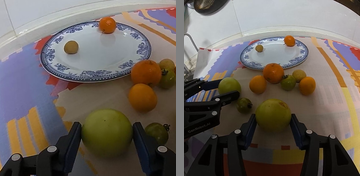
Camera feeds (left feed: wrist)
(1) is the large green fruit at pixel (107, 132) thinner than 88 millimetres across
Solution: yes
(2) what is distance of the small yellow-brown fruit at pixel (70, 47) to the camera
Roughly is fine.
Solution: It's roughly 221 millimetres from the lens.
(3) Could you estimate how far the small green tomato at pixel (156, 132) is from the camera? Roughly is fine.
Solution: Maybe 117 millimetres.
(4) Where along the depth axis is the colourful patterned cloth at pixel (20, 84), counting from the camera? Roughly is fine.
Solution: Maybe 192 millimetres.
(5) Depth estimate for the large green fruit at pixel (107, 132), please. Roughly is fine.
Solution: Its depth is about 100 millimetres.
